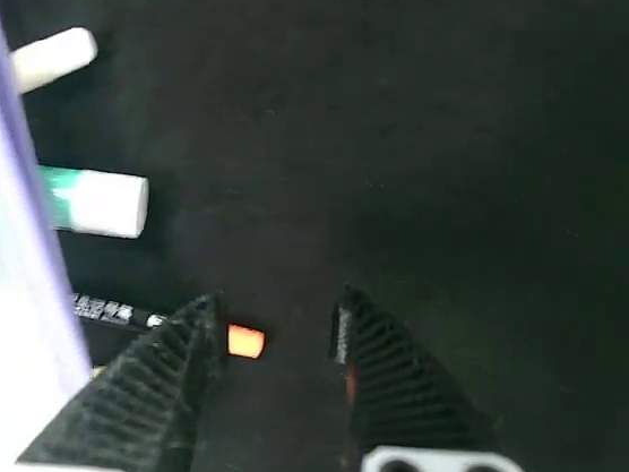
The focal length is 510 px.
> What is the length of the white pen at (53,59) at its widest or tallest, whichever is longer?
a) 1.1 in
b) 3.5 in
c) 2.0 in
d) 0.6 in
a
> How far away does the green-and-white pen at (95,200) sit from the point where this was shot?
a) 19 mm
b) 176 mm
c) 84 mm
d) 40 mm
b
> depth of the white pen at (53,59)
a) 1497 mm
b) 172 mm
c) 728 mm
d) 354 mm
b
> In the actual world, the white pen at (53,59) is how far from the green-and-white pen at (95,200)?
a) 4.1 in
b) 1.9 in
b
